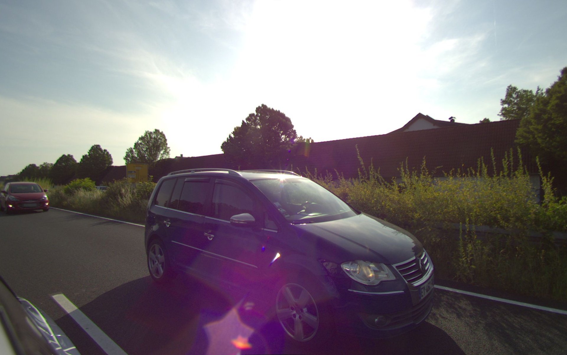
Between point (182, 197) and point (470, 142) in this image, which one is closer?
point (182, 197)

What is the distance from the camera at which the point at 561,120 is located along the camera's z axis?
1568cm

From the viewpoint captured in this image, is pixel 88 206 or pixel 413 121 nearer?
pixel 88 206

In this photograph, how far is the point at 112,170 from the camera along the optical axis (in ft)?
238

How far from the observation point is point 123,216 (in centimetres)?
1235

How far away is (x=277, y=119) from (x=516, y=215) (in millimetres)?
29354

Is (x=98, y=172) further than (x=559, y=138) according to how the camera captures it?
Yes

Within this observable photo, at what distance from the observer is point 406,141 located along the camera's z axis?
25778 millimetres

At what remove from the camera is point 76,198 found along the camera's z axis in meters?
17.5

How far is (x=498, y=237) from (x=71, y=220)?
1426 centimetres

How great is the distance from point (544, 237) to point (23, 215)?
19.7 meters

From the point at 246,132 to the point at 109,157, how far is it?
5887 centimetres

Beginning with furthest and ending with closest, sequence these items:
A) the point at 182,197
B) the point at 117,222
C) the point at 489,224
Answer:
the point at 117,222 → the point at 489,224 → the point at 182,197

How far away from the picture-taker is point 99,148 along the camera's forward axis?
74.4 m

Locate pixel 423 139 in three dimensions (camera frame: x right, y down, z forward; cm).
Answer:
(1218, -300, 2491)

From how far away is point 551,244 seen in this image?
4399 millimetres

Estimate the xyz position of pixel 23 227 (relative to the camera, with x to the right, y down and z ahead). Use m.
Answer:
(-9.00, 1.72, 10.38)

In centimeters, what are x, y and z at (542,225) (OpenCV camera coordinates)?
(388, 71, 435)

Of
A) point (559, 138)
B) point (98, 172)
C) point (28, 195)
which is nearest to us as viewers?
point (559, 138)

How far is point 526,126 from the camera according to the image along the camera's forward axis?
1862 cm

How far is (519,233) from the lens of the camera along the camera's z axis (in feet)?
15.5

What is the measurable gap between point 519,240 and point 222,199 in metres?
4.96

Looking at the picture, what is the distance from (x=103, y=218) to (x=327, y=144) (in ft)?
77.4
